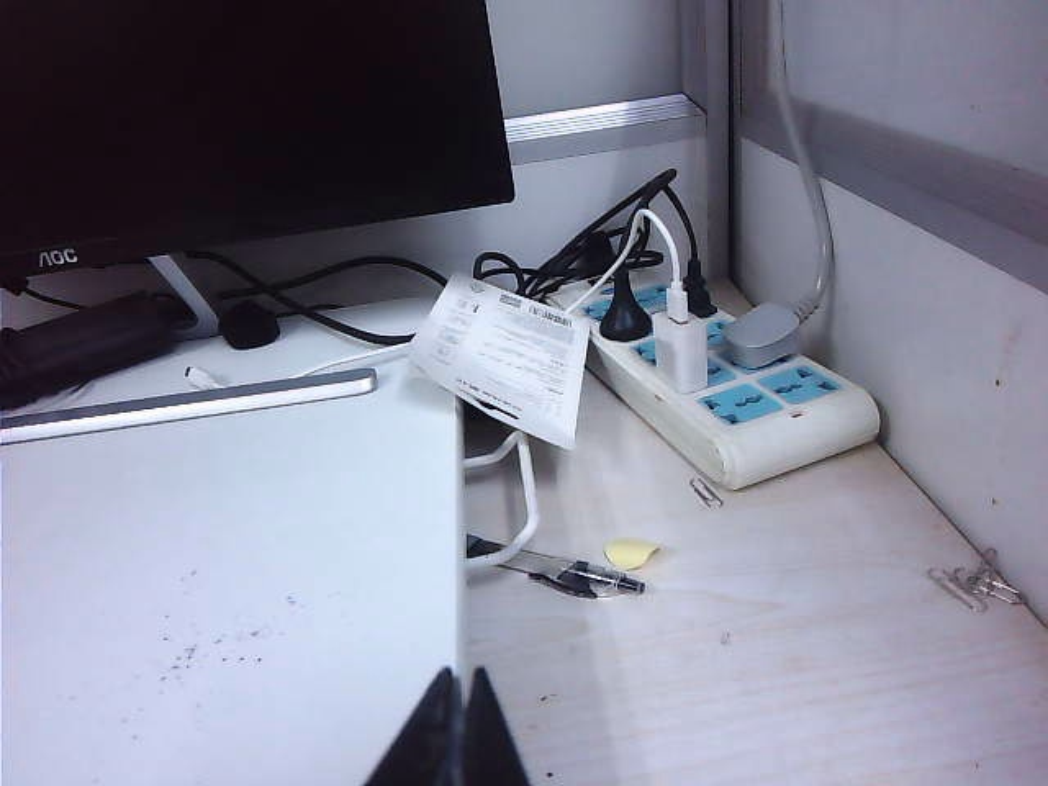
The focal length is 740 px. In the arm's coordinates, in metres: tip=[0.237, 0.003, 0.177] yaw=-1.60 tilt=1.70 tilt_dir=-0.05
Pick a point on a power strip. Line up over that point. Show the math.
Power strip: pixel (721, 385)
Going straight down, the gripper lands: below the picture
Gap right in the picture ≈ 0.096 m
Gap up in the picture ≈ 0.327 m
Picture right, in the arm's axes = (cos(yaw), sin(yaw)) = (cos(-1.60), sin(-1.60)) = (-0.029, -1.000)
Picture up, in the arm's axes = (-sin(yaw), cos(yaw)) = (1.000, -0.029)
Move = gap right * picture right + gap up * picture up = 0.096 * (-0.029, -1.000) + 0.327 * (1.000, -0.029) = (0.324, -0.105) m
Goal = tip + move = (0.237, 0.003) + (0.324, -0.105) = (0.561, -0.102) m
Length of the move = sqrt(0.324^2 + (-0.105)^2) = 0.341 m
Lined up before the move (within 0.02 m)? 0.341 >= 0.02, so no
